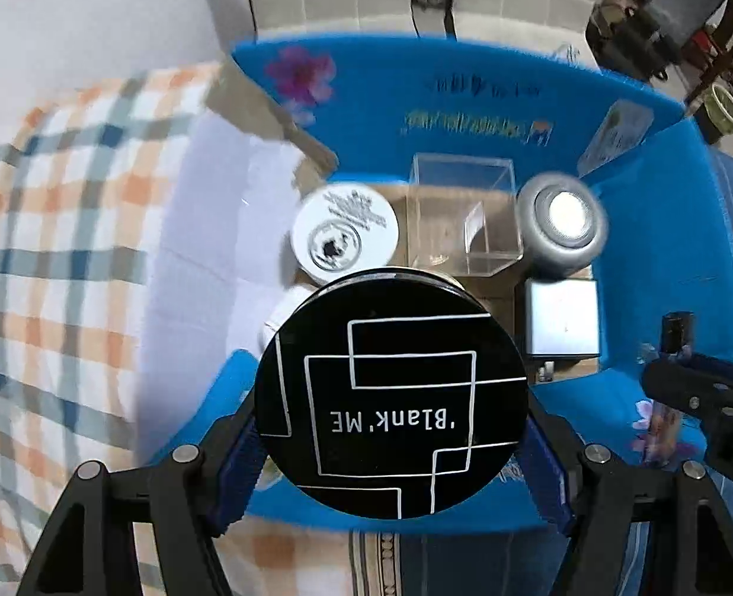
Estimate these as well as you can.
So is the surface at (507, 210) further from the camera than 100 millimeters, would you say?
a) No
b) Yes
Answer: b
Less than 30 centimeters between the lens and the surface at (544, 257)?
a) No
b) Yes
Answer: b
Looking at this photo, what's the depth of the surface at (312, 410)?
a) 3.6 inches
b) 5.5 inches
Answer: a
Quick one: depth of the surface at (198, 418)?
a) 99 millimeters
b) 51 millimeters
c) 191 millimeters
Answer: c
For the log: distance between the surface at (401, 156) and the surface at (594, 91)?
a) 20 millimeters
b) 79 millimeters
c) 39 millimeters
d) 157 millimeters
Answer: d
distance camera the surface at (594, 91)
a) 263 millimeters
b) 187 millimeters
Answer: b
